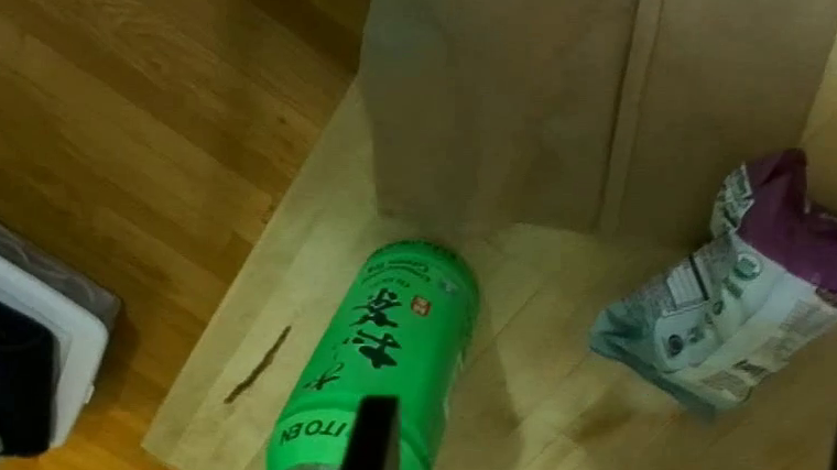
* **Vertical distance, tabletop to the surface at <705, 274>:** 2.5 centimeters
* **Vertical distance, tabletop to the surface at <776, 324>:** 6.1 centimeters
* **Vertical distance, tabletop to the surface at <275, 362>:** 0.0 centimeters
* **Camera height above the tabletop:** 36.9 centimeters
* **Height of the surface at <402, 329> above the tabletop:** 8.4 centimeters
